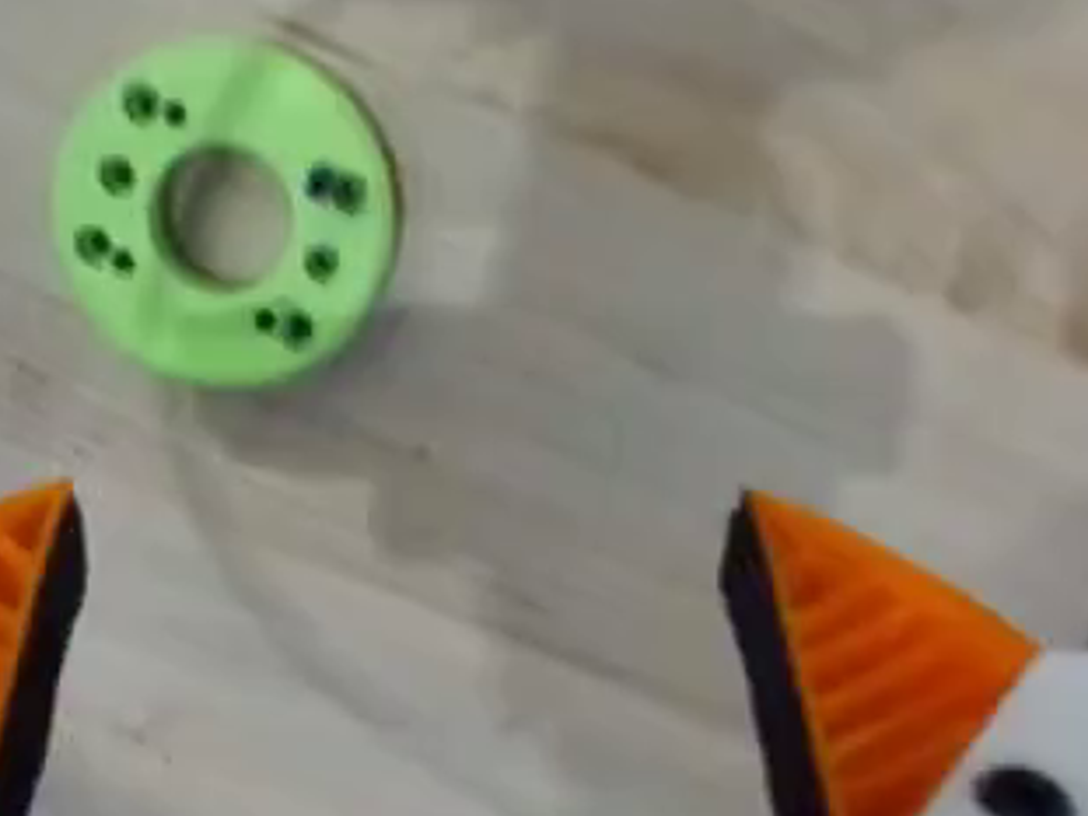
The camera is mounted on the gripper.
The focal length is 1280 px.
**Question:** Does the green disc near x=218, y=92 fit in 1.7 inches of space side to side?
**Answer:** No

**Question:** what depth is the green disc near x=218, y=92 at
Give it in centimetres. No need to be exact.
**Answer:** 32

